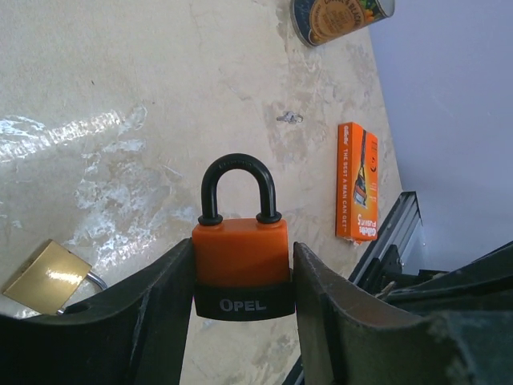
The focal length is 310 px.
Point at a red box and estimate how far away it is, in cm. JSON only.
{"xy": [357, 181], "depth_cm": 48.2}
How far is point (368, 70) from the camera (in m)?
0.591
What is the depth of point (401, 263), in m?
0.649
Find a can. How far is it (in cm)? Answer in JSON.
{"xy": [341, 15], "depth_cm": 37.3}
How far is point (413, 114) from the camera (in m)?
0.669
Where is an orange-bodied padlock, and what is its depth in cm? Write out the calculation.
Location: (240, 252)
Edges: (230, 154), (246, 320)
Apparent size = √((246 - 230)² + (320 - 154)²) = 167 px
Real size ≈ 7.1 cm
Depth = focal length × real size / apparent size = 310 × 7.1 / 167 = 13.2 cm
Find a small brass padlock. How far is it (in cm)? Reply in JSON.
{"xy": [49, 276], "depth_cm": 18.5}
